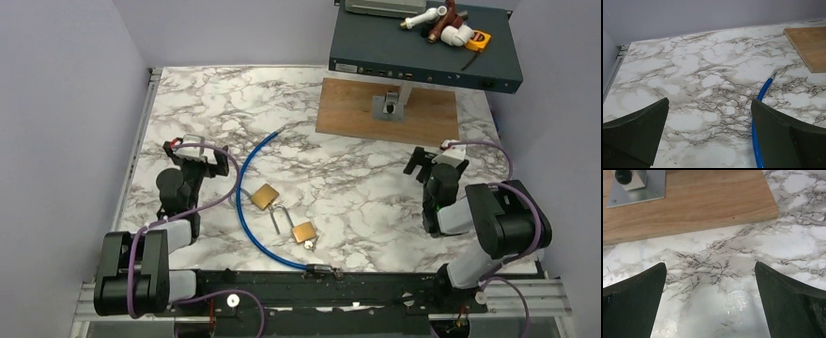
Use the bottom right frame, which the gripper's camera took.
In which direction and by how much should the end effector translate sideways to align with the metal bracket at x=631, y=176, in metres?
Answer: 0.122 metres to the left
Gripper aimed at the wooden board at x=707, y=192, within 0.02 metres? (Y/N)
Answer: Y
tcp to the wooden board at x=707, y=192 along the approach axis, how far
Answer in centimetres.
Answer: 14.9 centimetres
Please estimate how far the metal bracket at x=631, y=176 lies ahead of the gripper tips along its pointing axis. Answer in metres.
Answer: 0.146 metres
